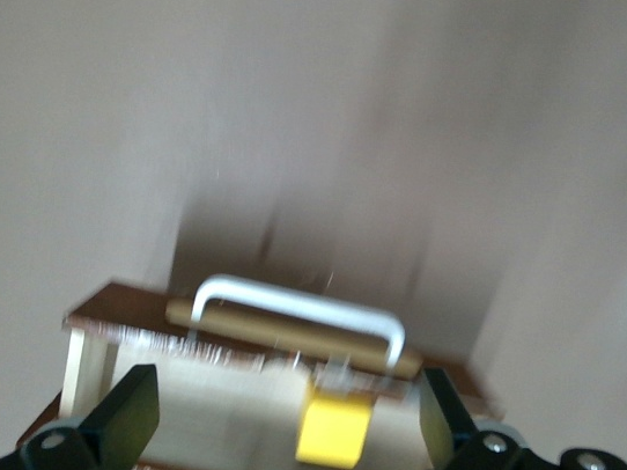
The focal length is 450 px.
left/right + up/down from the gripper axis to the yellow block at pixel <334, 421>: It's 0.9 inches right and 5.8 inches down.
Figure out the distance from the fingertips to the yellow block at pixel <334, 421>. It measures 10.3 inches.
